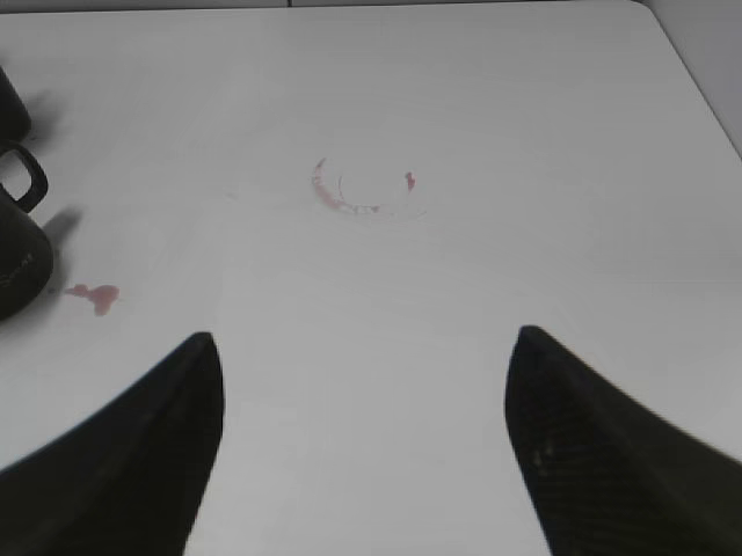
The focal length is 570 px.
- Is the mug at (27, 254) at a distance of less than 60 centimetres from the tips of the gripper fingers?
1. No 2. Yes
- 2. Yes
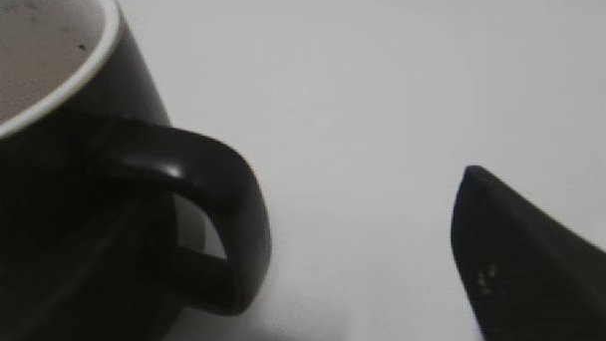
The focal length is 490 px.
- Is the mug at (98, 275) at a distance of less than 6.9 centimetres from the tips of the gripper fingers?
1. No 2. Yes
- 2. Yes
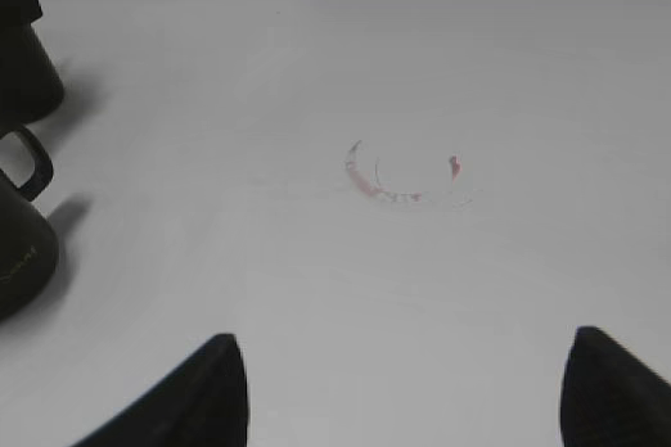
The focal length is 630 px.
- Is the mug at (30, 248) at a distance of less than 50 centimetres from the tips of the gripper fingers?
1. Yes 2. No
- 1. Yes
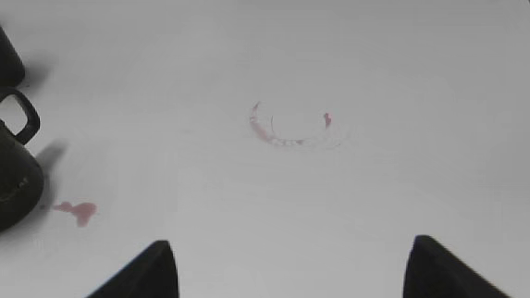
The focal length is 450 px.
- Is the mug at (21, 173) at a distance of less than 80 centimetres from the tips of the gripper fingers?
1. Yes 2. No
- 1. Yes
